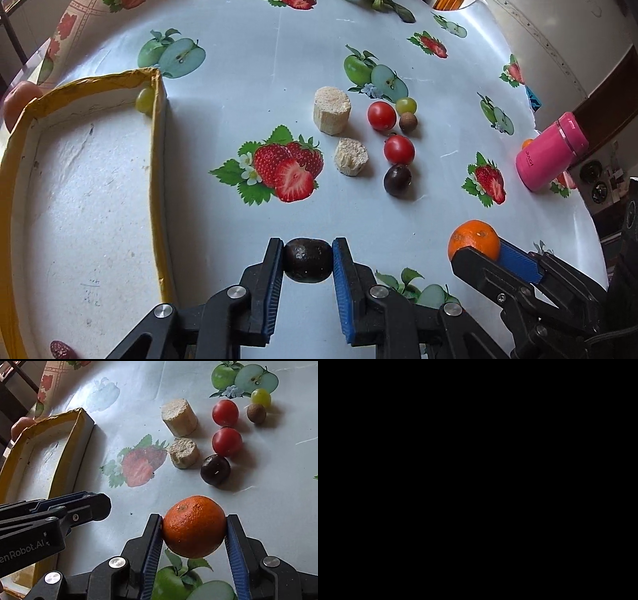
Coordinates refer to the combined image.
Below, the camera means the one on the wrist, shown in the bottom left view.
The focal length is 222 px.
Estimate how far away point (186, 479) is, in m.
0.225
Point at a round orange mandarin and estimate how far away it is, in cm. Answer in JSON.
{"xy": [194, 526], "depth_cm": 10.2}
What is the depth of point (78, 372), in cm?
43.9
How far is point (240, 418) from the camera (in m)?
0.245
